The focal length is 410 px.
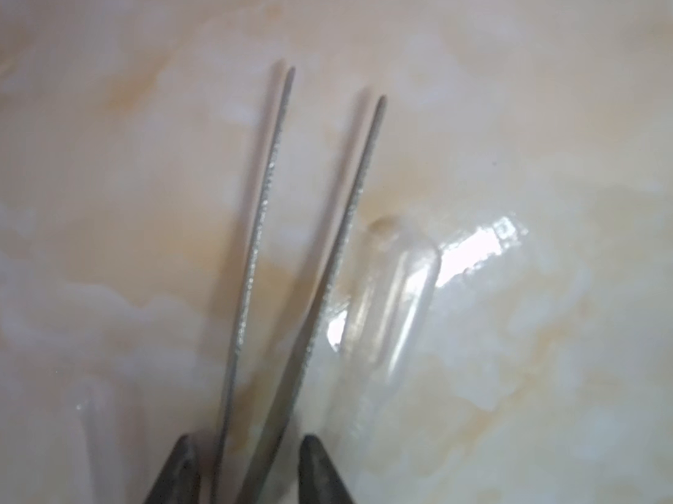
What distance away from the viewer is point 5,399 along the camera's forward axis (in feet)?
0.27

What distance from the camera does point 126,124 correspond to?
0.258 feet

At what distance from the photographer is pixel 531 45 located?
0.10 metres

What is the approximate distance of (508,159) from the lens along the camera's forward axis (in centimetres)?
10.3

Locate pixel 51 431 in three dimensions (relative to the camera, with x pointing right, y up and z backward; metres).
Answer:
(-0.066, -0.039, -0.086)

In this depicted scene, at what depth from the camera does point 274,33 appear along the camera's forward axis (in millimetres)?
84

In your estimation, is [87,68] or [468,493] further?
[468,493]

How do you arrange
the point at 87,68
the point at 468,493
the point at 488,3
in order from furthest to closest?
the point at 468,493, the point at 488,3, the point at 87,68

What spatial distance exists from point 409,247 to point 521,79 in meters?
0.04

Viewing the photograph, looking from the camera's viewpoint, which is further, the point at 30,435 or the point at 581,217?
the point at 581,217

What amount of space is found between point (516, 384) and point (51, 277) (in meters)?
0.11

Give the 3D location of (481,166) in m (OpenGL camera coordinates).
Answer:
(0.031, 0.018, -0.101)

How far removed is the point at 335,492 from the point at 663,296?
0.304 ft

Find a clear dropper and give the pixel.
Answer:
[391,296]

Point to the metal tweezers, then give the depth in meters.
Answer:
(281, 397), 0.099 meters

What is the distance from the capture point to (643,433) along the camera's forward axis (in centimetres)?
12.6

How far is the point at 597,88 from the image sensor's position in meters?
0.10

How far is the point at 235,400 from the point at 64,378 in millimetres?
39

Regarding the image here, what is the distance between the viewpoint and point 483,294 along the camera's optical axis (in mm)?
107
